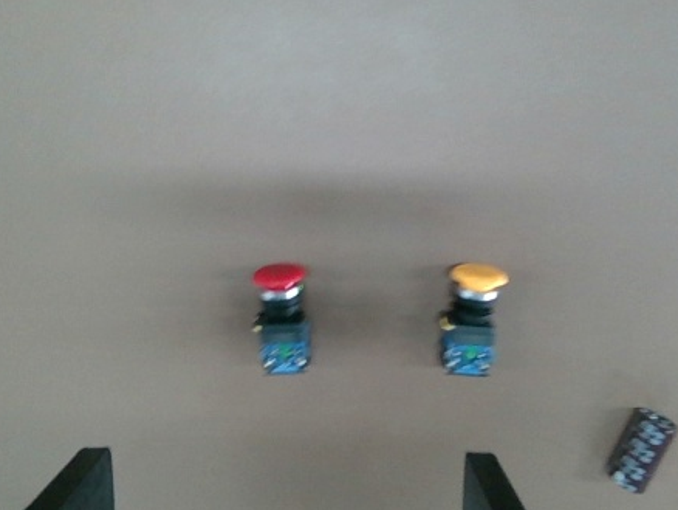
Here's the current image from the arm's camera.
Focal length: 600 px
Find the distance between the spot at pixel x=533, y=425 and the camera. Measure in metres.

0.491 metres

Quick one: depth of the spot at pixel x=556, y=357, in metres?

0.477 metres

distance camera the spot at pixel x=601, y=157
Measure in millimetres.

441 millimetres

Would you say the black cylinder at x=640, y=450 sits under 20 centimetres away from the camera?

No

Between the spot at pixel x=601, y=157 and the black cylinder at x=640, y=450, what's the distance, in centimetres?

23.2 centimetres

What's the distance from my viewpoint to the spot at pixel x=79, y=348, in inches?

18.5 inches

